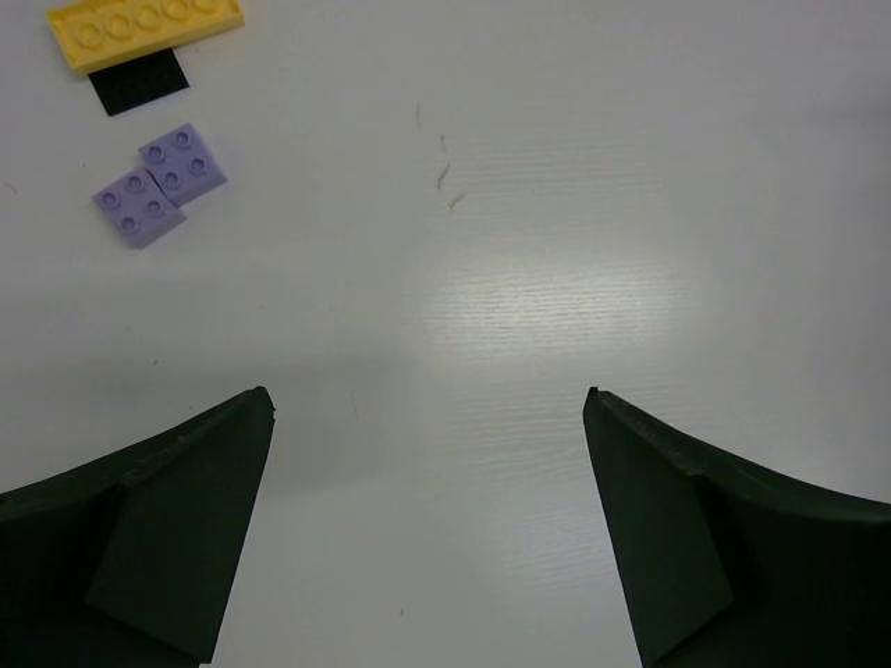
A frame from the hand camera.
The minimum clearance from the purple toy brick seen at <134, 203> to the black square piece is 40 mm.
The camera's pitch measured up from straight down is 8°.
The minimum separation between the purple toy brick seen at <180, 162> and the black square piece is 28 mm.
